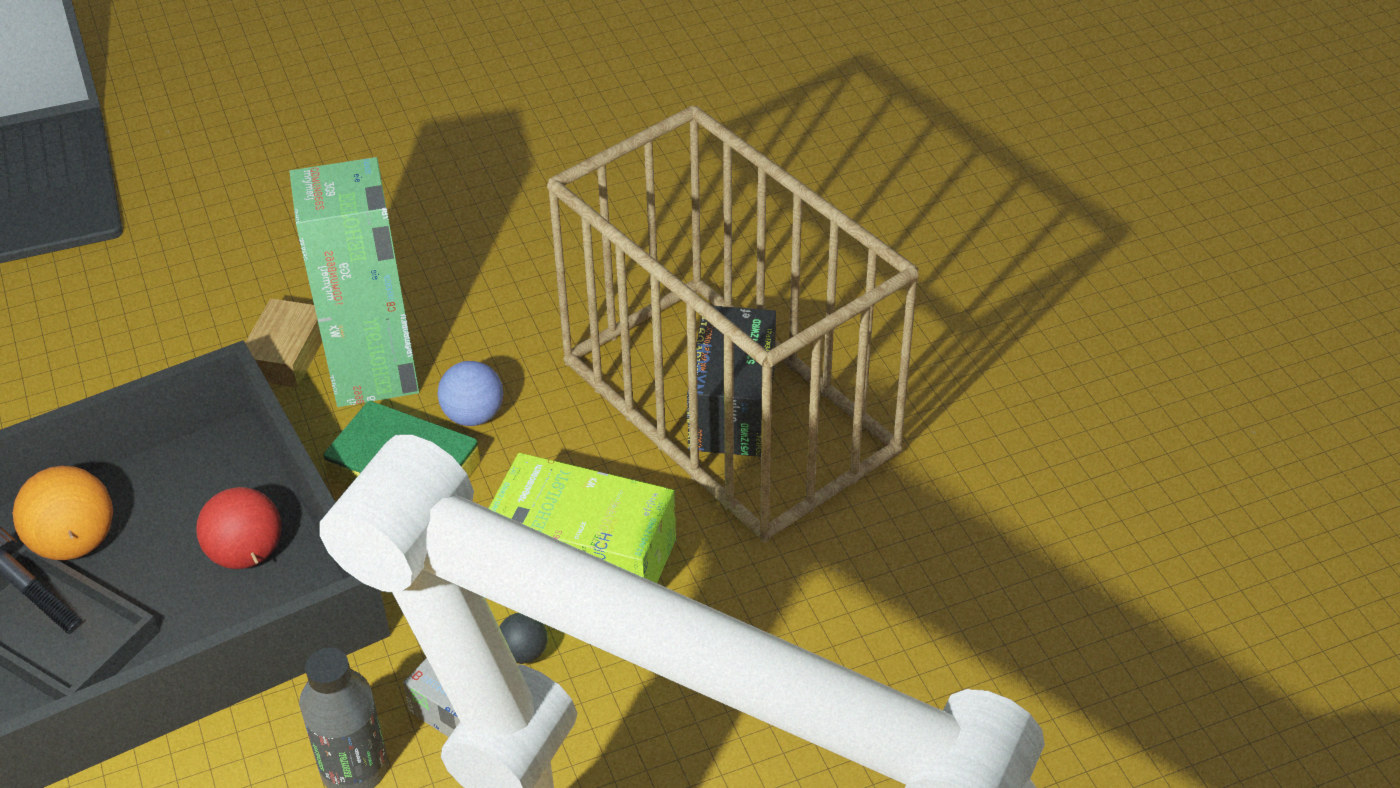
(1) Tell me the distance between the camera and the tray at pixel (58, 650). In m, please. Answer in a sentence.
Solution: It's about 1.44 m away.
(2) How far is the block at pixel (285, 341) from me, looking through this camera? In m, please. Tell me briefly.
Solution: 1.65 m, roughly.
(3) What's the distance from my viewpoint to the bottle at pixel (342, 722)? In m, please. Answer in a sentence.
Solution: That's 1.29 m.
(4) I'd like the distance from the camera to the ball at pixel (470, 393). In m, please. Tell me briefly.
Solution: Roughly 1.57 m from the viewpoint.
